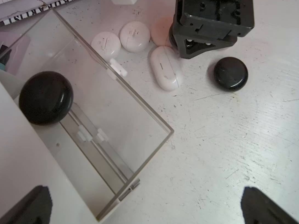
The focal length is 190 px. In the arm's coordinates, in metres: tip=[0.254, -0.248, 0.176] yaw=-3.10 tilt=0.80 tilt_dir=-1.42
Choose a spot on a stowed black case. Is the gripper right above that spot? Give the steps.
Stowed black case: at (46, 98)
Where the gripper would land: (168, 173)
Gap right in the picture ≈ -0.104 m
Gap up in the picture ≈ 0.067 m
Picture right, in the arm's axes = (cos(yaw), sin(yaw)) = (cos(-3.10), sin(-3.10)) = (-0.999, -0.042)
Picture up, in the arm's axes = (-sin(yaw), cos(yaw)) = (0.042, -0.999)
Move = gap right × picture right + gap up × picture up = -0.104 × (-0.999, -0.042) + 0.067 × (0.042, -0.999) = (0.107, -0.063) m
Target = tip + move = (0.254, -0.248) + (0.107, -0.063) = (0.361, -0.311) m
Distance to move = √(0.107² + (-0.063)²) = 0.124 m
Lined up (within 0.02 m)? 0.124 ≥ 0.02, so no
